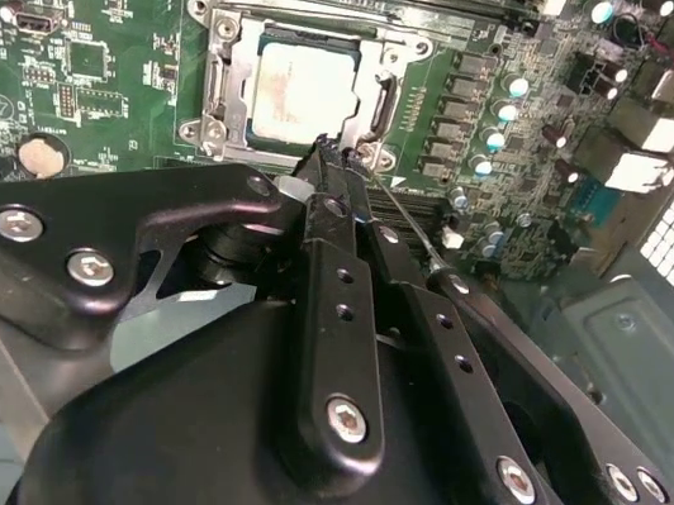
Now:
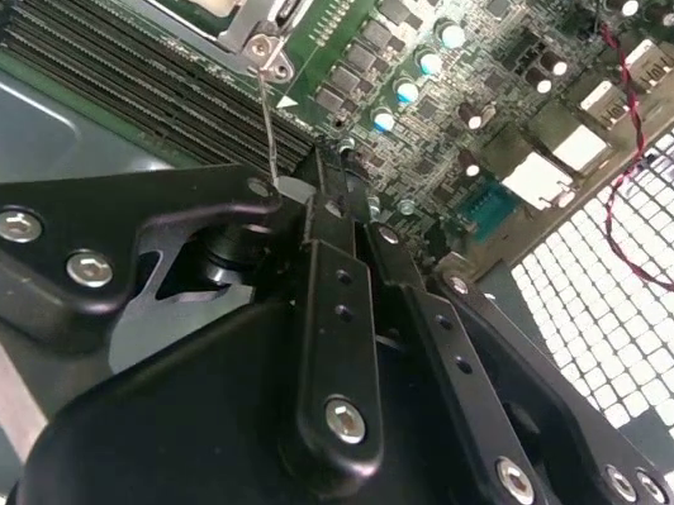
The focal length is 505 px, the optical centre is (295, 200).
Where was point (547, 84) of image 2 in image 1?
[615, 90]
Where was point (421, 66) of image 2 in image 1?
[499, 117]
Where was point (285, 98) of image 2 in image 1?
[395, 178]
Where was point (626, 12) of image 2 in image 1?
[664, 12]
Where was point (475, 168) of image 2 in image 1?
[574, 175]
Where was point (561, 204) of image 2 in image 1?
[665, 182]
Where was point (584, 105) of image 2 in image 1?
[655, 96]
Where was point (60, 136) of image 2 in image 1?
hidden
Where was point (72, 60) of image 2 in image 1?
hidden
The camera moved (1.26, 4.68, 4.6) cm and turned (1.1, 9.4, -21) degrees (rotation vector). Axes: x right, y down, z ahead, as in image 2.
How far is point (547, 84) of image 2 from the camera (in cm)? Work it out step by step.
In image 1: (615, 90)
Lens distortion: small
With the camera's turn undone = (615, 90) rotated by (-1.1, -9.4, 21) degrees = (524, 206)
Shift in y = 206 - 84 = 122 px
Pixels from centre = 206 - 200 = 6 px
Depth = (focal length * move down - pixels from centre * move ahead) / shift = (505 * 4.68 - 6 * 4.6) / 122 = (2363.4 - 27.6) / 122 = 2335.8 / 122 = 19.1 cm
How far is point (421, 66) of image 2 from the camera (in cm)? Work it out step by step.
In image 1: (499, 117)
Lens distortion: small
With the camera's turn undone = (499, 117) rotated by (-1.1, -9.4, 21) degrees = (423, 191)
Shift in y = 191 - 66 = 125 px
Pixels from centre = 191 - 200 = -9 px
Depth = (focal length * move down - pixels from centre * move ahead) / shift = (505 * 4.68 - (-9) * 4.6) / 125 = (2363.4 - (-41.4)) / 125 = 2404.8 / 125 = 19.2 cm
